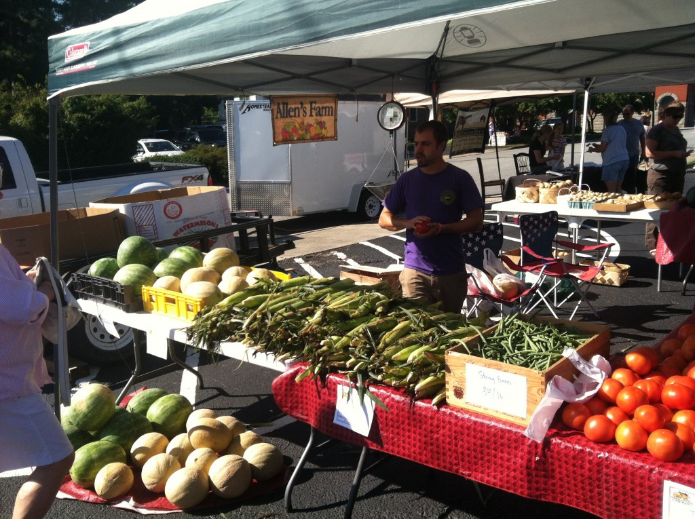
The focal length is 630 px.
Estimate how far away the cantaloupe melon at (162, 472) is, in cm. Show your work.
Edges: (173, 455), (147, 490)
True span ~ 24.2 cm
Span in pixels = sqrt((173 - 147)**2 + (490 - 455)**2) = 44 px
Distance from the camera = focal length * true span / span in pixels = 630 * 24.2 / 44 = 346.5 cm
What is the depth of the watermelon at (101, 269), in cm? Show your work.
Edges: (89, 268), (119, 268)
True span ~ 24.0 cm
Span in pixels = 119 - 89 = 30 px
Distance from the camera = focal length * true span / span in pixels = 630 * 24.0 / 30 = 504.0 cm
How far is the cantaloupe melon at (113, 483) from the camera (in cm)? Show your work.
Edges: (94, 481), (133, 481)
True span ~ 22.2 cm
Span in pixels = 133 - 94 = 39 px
Distance from the camera = focal length * true span / span in pixels = 630 * 22.2 / 39 = 358.6 cm
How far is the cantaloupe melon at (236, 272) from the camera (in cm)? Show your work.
Edges: (223, 272), (249, 272)
True span ~ 18.3 cm
Span in pixels = 249 - 223 = 26 px
Distance from the camera = focal length * true span / span in pixels = 630 * 18.3 / 26 = 443.4 cm
